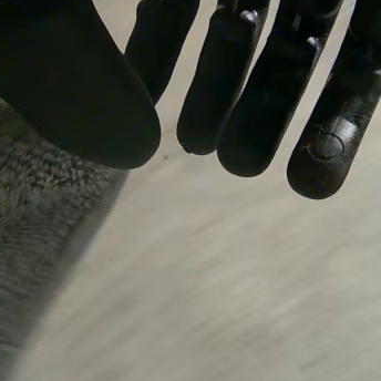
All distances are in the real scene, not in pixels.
Q: distance between pixel 358,300 and pixel 24,162?
=> Close to 0.507 m.
What's the distance to pixel 345,363 from the camera position?
=> About 0.586 m from the camera.
How far from the camera would you say pixel 84,248 is?
=> Its depth is about 0.569 m.
Give me the range from the camera to pixel 98,331.
=> It's about 0.532 m away.
I'd like to know the distance between pixel 63,232 and pixel 321,258.
=> I'd say 0.365 m.
From pixel 84,248, how far is pixel 98,331?
=> It comes to 0.107 m.
Tell me the distance from the viewpoint to pixel 358,300.
=> The camera is 0.624 m from pixel 358,300.
